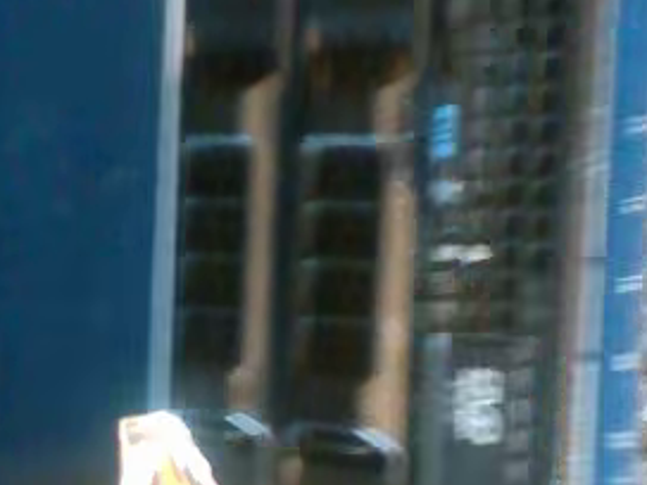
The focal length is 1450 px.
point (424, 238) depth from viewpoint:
26.7 cm
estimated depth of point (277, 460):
28.1 cm
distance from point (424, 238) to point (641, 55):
4.9 cm
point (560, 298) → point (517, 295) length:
0.7 cm
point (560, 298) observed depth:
26.0 cm
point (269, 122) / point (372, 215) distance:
2.8 cm
